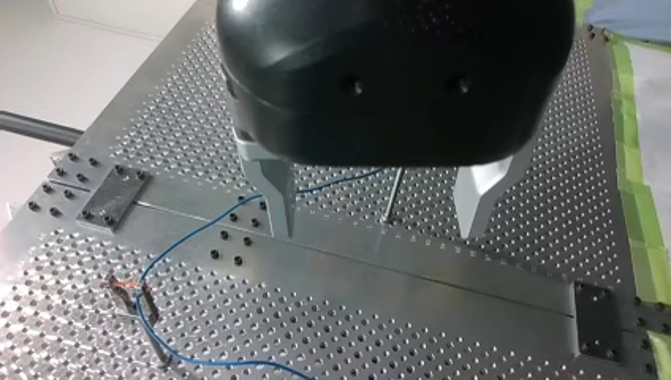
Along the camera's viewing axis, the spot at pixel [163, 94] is 76 centimeters out.
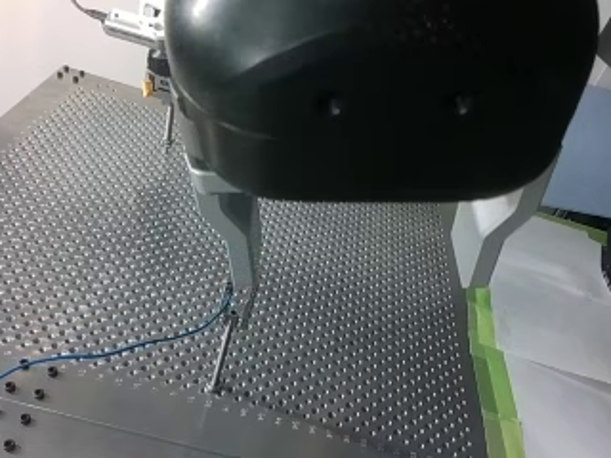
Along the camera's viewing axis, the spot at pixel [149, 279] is 76 centimeters out.
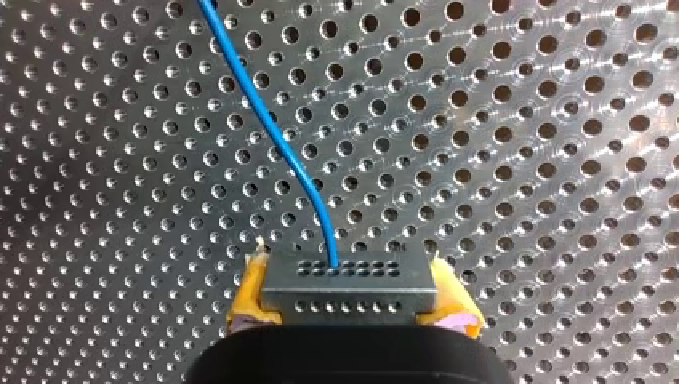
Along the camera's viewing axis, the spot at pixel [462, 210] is 26 centimeters out.
